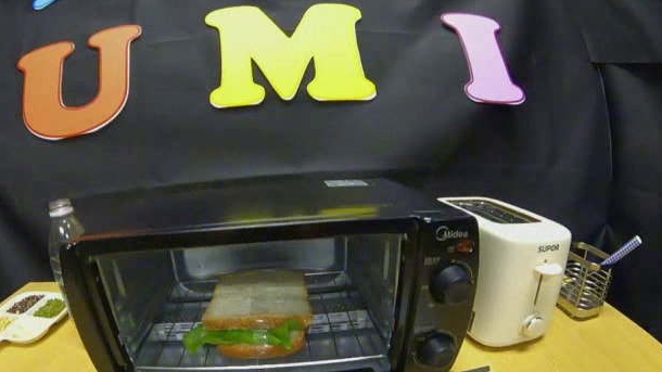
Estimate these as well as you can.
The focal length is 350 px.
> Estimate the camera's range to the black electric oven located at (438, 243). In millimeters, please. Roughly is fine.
242 mm.
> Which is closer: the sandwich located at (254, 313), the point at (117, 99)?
The sandwich located at (254, 313).
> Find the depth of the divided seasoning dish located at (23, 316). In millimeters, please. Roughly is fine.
332 mm.
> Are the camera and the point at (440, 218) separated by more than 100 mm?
Yes.
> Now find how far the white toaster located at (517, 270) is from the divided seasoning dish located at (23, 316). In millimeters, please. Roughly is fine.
666 mm.
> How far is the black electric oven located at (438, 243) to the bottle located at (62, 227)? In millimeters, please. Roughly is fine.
392 mm.
